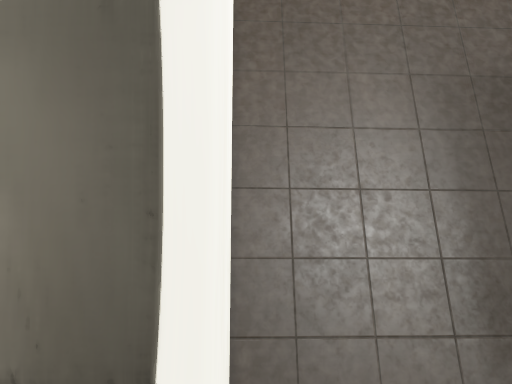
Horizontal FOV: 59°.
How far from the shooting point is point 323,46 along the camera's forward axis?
2.187 metres

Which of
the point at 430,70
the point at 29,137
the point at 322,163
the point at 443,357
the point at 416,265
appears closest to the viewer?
the point at 29,137

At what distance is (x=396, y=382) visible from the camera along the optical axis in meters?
1.617

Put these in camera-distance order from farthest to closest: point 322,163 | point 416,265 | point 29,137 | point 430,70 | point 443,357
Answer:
point 430,70 > point 322,163 > point 416,265 > point 443,357 > point 29,137

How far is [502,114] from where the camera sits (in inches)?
82.24

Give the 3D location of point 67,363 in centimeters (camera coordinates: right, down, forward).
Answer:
(-9.6, 8.8, 22.9)

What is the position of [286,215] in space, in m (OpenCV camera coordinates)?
(0.125, 0.096, 1.840)

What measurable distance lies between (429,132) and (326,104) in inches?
18.92

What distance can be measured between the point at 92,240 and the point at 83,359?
0.067 metres

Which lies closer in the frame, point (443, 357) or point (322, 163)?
point (443, 357)

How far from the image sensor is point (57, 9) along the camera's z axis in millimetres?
212

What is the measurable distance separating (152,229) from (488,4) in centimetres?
251.8

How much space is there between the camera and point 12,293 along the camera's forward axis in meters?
0.171

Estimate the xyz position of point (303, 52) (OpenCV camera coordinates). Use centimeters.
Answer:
(22.9, -67.3, 216.6)

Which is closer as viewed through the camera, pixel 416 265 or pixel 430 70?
pixel 416 265

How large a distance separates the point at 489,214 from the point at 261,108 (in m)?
1.078

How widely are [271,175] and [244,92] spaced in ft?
1.419

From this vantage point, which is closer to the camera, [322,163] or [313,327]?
[313,327]

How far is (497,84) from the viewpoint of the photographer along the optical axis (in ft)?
7.068

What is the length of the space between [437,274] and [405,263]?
5.14 inches

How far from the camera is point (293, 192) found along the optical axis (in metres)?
1.881

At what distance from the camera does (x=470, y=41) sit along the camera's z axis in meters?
2.248

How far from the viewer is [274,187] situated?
188.5 cm
